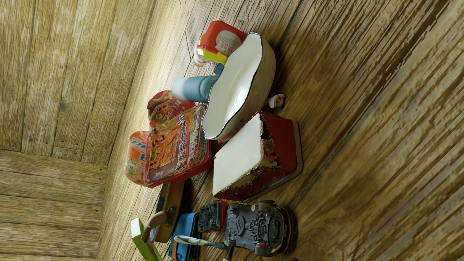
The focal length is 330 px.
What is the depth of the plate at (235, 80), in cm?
59.4
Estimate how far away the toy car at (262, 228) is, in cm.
47.9
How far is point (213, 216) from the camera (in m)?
0.580
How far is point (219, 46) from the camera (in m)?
0.662
